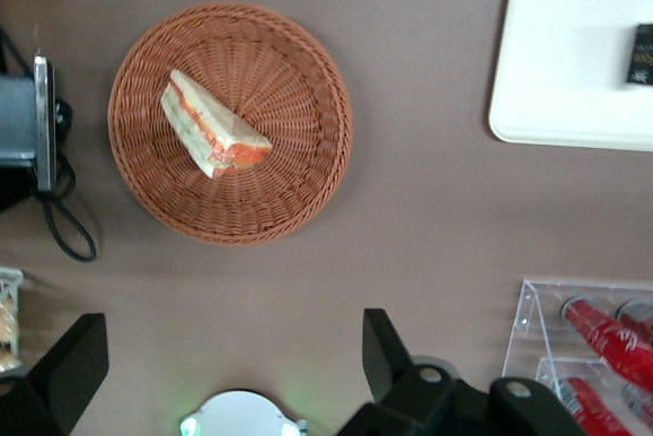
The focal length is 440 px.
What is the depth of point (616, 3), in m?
0.524
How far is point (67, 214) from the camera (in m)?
0.609
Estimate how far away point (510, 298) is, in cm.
63.9
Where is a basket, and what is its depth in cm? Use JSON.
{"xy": [303, 110], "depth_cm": 55.4}
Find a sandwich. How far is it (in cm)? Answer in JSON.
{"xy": [210, 123], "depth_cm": 46.7}
